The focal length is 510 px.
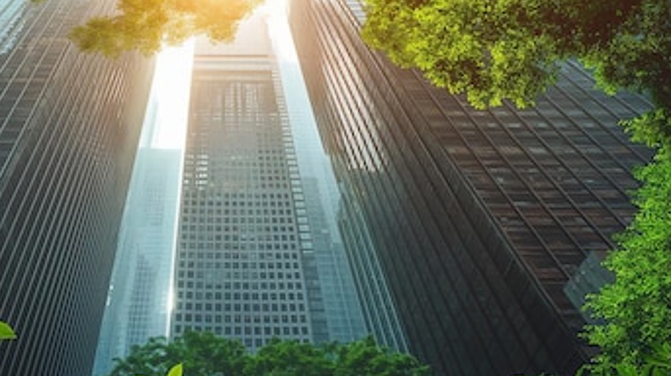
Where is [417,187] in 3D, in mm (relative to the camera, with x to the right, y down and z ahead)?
(6080, -262, 43857)

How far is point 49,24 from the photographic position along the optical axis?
2194 inches

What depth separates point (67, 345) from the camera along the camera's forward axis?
5008 centimetres

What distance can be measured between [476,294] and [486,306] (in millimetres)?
1408

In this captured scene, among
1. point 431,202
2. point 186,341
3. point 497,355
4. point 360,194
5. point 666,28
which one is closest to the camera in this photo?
point 666,28

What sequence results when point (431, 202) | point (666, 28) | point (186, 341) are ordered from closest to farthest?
point (666, 28), point (186, 341), point (431, 202)

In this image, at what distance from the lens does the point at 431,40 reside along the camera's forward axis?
1079 centimetres

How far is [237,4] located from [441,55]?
4618mm

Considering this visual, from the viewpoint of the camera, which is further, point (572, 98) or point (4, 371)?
point (572, 98)

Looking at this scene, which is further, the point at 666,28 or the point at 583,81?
the point at 583,81

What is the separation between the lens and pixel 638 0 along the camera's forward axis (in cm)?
997

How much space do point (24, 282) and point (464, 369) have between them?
31730 mm

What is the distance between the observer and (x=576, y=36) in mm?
10383

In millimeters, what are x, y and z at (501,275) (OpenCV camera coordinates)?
(8366, 4481, 30316)

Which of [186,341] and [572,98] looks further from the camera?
[572,98]

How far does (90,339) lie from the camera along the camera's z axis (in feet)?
214

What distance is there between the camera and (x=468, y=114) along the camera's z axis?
42.6m

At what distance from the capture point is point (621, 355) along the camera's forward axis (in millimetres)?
13950

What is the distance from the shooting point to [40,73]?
4673cm

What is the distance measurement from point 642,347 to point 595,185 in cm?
2446

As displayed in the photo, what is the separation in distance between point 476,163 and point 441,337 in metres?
13.0

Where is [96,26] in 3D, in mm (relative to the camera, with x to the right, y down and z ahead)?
(-5454, -3694, 10584)

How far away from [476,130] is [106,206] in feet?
175
